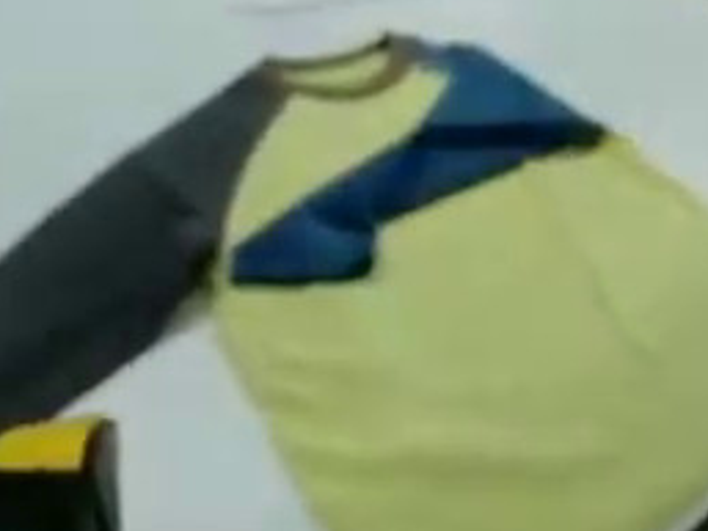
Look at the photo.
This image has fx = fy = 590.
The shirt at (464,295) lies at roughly 33.9 cm from the camera.
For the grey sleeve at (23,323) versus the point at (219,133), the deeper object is the point at (219,133).
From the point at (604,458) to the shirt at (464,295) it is 12.4 cm.
